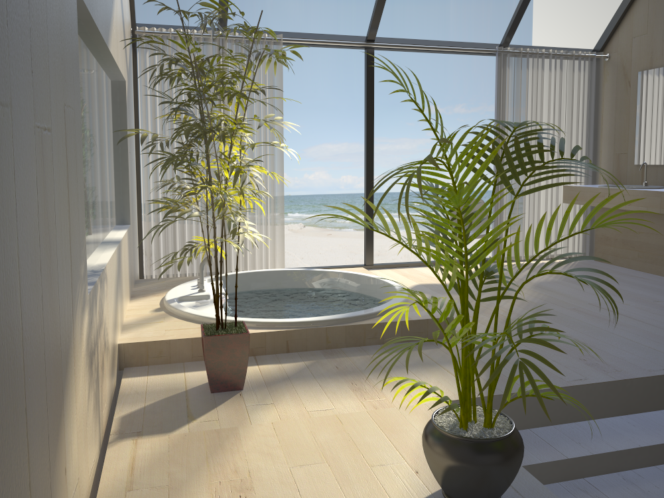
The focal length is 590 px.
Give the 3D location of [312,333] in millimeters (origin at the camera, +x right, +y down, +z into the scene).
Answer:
(-103, 454, 3191)

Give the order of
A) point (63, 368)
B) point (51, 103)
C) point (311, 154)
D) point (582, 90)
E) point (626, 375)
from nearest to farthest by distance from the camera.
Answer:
point (51, 103)
point (63, 368)
point (626, 375)
point (582, 90)
point (311, 154)

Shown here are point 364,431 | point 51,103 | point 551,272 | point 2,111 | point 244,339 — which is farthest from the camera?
point 244,339

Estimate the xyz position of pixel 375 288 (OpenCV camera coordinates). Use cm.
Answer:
(32, 29, 436)

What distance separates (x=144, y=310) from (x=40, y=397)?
95.7 inches

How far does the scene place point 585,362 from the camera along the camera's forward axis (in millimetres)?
3013

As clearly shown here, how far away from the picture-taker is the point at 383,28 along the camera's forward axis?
603 inches

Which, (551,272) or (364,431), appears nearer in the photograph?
(551,272)

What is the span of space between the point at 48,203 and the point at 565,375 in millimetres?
2419

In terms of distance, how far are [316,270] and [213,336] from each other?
2.15m

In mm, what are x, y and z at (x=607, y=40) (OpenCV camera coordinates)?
(2756, -2090, 5760)

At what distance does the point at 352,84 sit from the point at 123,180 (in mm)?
12333

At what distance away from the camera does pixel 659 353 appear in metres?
3.15

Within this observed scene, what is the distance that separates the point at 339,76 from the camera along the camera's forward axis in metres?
15.4

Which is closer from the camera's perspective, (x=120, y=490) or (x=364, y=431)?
(x=120, y=490)

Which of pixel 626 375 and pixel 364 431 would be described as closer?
pixel 364 431

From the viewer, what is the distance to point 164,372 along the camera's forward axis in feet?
9.48

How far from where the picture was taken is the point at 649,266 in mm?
5331

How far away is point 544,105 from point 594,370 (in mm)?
3560

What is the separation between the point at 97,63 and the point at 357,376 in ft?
6.30

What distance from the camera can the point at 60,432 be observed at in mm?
1415

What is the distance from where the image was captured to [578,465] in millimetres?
2426

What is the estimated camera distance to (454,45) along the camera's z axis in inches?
216
